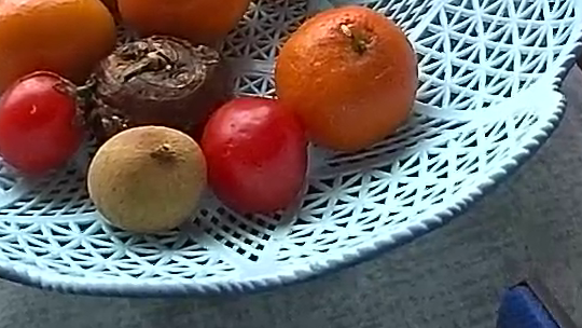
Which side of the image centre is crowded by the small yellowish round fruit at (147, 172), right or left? left
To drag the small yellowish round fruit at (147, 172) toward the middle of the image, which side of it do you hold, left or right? right
